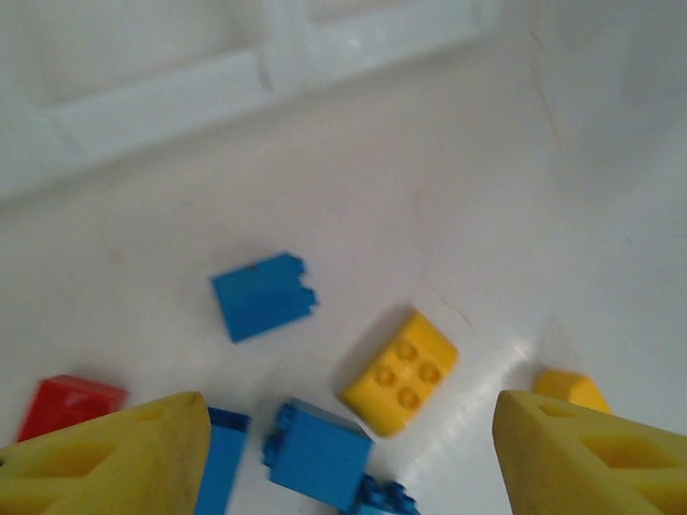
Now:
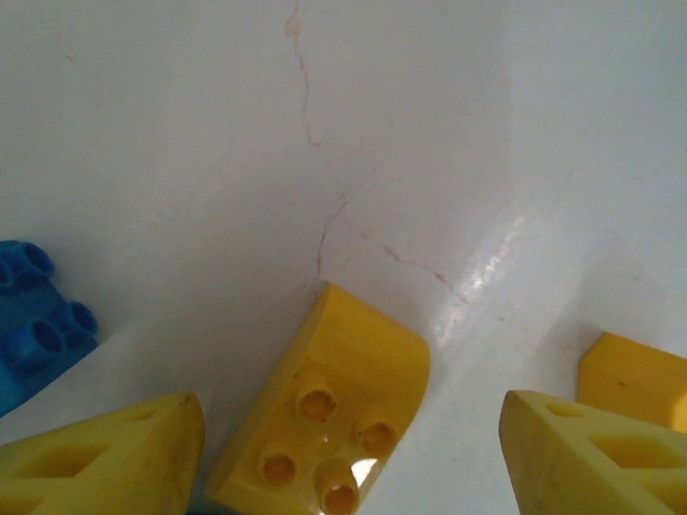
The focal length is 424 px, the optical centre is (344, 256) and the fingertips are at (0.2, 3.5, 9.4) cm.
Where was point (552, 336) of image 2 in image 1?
[521, 366]
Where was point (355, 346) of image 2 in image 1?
[427, 334]
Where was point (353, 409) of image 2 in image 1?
[423, 359]
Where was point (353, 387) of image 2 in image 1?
[425, 350]
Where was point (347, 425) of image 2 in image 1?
[419, 366]
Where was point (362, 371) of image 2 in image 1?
[429, 345]
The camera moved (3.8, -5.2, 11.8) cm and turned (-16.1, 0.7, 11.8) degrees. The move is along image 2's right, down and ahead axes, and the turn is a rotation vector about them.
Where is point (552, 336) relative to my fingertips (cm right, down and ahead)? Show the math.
In image 1: (521, 366)
Lens distortion: small
Without the rotation = (521, 366) rotated by (16.1, -0.7, -11.8) degrees = (518, 208)
Disparity in y = 208 − 336 = -128 px
Pixels from centre = 208 − 256 = -48 px
Depth = (focal length × move down − pixels from centre × move ahead) ÷ disparity = (424 × (-5.2) − (-48) × 11.8) ÷ (-128) = (-2204.8 − (-566.4)) ÷ (-128) = -1638.4 ÷ (-128) = 12.8 cm
Right of the camera = (x − centre x) × depth ÷ focal length = (552 − 344) × 12.8 ÷ 424 = 6.3 cm
Down from the camera = (y − centre y) × depth ÷ focal length = (336 − 256) × 12.8 ÷ 424 = 2.4 cm
From the fingertips = (right, down, depth) − fingertips = (6.3, 2.4, 12.8) − (0.2, 3.5, 9.4) = (6.1, -1.1, 3.4) cm
Would closing now pinch that exact spot? no
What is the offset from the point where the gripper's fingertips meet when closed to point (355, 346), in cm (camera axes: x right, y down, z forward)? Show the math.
In image 1: (427, 334)
Lens distortion: small
Without the rotation = (427, 334) rotated by (16.1, -0.7, -11.8) degrees = (423, 197)
Disparity in y = 197 − 346 = -149 px
Pixels from centre = 197 − 256 = -59 px
Depth = (focal length × move down − pixels from centre × move ahead) ÷ disparity = (424 × (-5.2) − (-59) × 11.8) ÷ (-149) = (-2204.8 − (-696.2)) ÷ (-149) = -1508.6 ÷ (-149) = 10.1 cm
Right of the camera = (x − centre x) × depth ÷ focal length = (355 − 344) × 10.1 ÷ 424 = 0.3 cm
Down from the camera = (y − centre y) × depth ÷ focal length = (346 − 256) × 10.1 ÷ 424 = 2.1 cm
From the fingertips = (right, down, depth) − fingertips = (0.3, 2.1, 10.1) − (0.2, 3.5, 9.4) = (0.1, -1.4, 0.7) cm
Would closing now pinch that exact spot? maybe
